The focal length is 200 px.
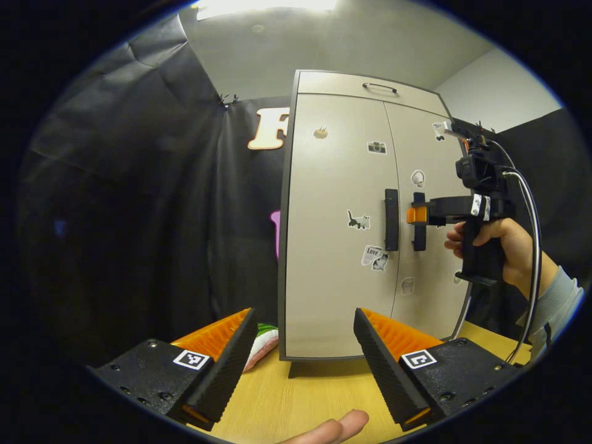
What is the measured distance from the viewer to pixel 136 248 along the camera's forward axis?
0.40m

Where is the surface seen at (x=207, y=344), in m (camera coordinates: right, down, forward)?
(-0.052, 0.078, 0.083)

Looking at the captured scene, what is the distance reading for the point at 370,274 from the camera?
38.3 cm

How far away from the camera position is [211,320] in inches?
31.06

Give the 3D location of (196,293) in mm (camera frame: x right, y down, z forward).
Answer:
(-420, 334, 700)

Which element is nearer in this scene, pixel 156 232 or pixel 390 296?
pixel 390 296

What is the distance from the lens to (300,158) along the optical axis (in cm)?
40.5

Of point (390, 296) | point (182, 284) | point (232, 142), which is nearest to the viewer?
point (390, 296)

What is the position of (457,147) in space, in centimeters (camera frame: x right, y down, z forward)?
(47.1, -25.3, 39.2)

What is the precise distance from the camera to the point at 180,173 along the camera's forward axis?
1.942 feet

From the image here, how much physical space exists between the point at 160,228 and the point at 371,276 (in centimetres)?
60.6

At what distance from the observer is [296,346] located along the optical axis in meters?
0.38

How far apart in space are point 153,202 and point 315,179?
46.6 centimetres

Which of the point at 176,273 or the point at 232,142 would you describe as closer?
the point at 176,273

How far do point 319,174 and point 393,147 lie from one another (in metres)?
0.20

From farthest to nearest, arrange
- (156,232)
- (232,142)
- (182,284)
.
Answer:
(232,142), (182,284), (156,232)

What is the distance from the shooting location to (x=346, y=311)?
0.38 metres

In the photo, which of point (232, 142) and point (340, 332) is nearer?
point (340, 332)

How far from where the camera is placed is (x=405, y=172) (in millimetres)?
395

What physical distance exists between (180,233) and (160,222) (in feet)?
0.42

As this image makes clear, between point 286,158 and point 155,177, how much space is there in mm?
399

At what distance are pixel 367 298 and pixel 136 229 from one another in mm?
608

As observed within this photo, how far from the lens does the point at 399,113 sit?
41.6 cm
